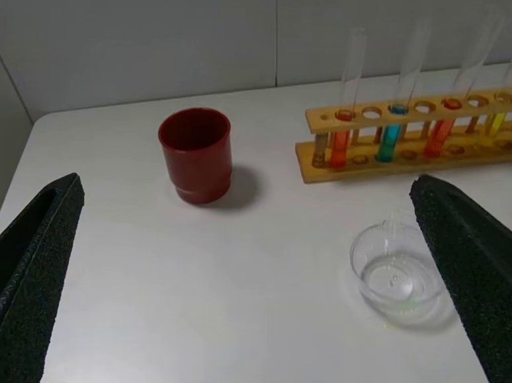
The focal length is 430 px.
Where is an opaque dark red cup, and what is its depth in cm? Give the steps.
Pixel: (194, 129)
Opposite edges: (188, 109), (214, 200)
Size in pixels = √((214 - 188)² + (200 - 109)²) = 95 px
Actual size ≈ 11.1 cm
Depth = focal length · actual size / size in pixels = 430 · 11.1 / 95 = 50.2 cm
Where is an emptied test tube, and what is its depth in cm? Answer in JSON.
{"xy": [495, 17], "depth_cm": 60.8}
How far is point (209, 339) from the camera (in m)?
0.401
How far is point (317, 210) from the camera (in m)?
0.489
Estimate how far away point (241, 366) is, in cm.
38.1
